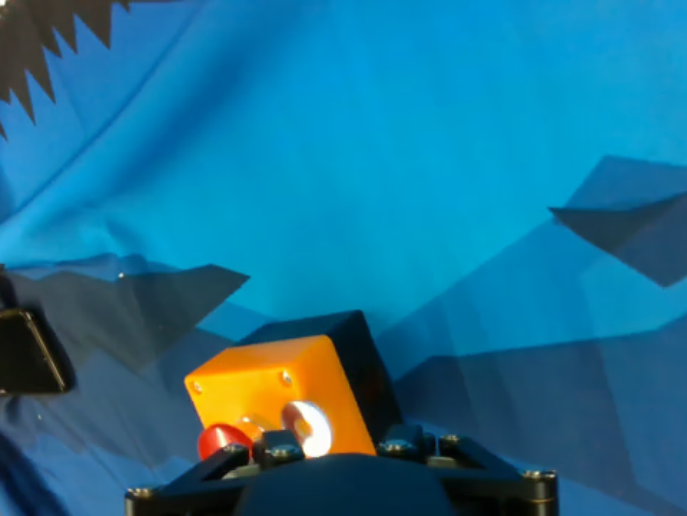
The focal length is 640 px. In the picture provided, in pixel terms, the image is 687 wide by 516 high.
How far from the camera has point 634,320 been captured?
0.876 ft

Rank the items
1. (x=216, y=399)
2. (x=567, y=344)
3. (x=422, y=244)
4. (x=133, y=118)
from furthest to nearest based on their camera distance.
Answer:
(x=133, y=118) → (x=216, y=399) → (x=422, y=244) → (x=567, y=344)

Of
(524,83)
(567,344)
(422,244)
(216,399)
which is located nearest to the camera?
(524,83)

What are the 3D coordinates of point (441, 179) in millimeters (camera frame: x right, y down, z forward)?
(44, -35, 291)

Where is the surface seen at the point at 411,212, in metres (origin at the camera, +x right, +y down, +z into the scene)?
(0.032, -0.021, 0.306)

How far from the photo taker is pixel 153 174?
0.384 metres

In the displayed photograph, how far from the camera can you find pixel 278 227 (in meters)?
0.354

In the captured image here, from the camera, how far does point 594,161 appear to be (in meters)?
0.253

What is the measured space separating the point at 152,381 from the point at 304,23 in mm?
290

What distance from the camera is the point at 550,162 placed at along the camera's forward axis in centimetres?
26.2

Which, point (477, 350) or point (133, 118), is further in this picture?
point (133, 118)

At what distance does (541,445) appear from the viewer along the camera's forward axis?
1.026ft

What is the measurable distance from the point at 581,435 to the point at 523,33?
0.180 metres

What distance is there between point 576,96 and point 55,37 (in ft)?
1.022

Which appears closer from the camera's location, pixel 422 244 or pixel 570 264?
pixel 570 264

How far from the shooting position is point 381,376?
0.348 metres

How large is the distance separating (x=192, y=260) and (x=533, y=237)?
21.5cm

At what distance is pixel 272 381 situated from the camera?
305 millimetres

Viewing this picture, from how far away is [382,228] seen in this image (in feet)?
1.041

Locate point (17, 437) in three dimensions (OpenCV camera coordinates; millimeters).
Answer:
(-317, 175, 631)

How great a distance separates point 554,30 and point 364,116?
3.61 inches

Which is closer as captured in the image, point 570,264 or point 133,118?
point 570,264

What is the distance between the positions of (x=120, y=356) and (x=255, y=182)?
0.686 feet
